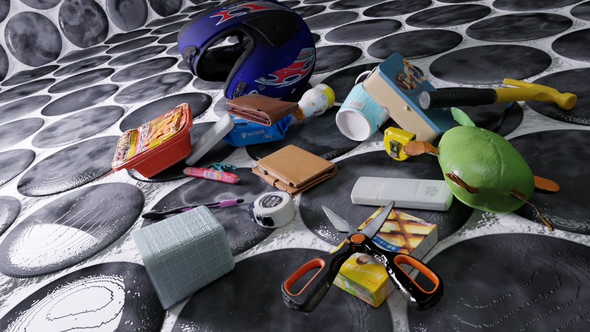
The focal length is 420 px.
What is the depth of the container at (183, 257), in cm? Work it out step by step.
Edges: (146, 270), (226, 235)
Actual size ≈ 12.2 cm
Apparent size = √((226 − 146)² + (270 − 235)²) = 87 px
Depth = focal length × actual size / apparent size = 420 × 12.2 / 87 = 58.9 cm
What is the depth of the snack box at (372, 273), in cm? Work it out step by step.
Edges: (408, 214), (361, 300)
Actual size ≈ 12.7 cm
Apparent size = √((408 − 361)² + (300 − 214)²) = 98 px
Depth = focal length × actual size / apparent size = 420 × 12.7 / 98 = 54.4 cm
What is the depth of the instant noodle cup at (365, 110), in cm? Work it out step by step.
Edges: (371, 71), (339, 130)
Actual size ≈ 13.5 cm
Apparent size = √((371 − 339)² + (130 − 71)²) = 67 px
Depth = focal length × actual size / apparent size = 420 × 13.5 / 67 = 84.6 cm
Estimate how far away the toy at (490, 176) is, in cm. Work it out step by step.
Edges: (443, 135), (552, 230)
Actual size ≈ 20.9 cm
Apparent size = √((552 − 443)² + (230 − 135)²) = 145 px
Depth = focal length × actual size / apparent size = 420 × 20.9 / 145 = 60.5 cm
